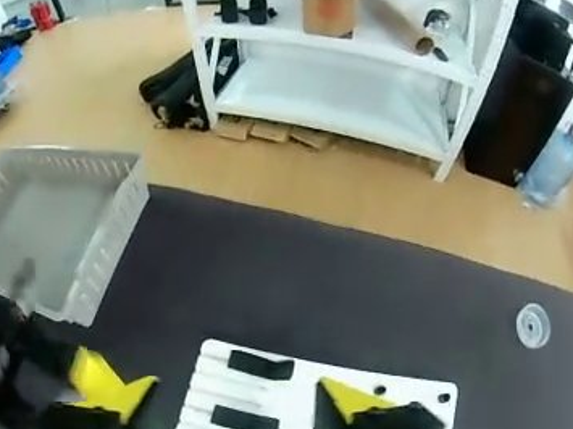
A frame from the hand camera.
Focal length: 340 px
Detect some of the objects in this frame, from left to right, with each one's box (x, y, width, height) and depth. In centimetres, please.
1. red fire extinguisher: [29, 0, 27, 31], 260.7 cm
2. black bag: [139, 40, 101, 91], 150.7 cm
3. cardboard box: [215, 115, 38, 25], 155.1 cm
4. white metal shelf: [216, 50, 233, 111], 144.8 cm
5. cardboard box: [249, 119, 42, 25], 151.0 cm
6. cardboard box: [291, 127, 42, 23], 146.8 cm

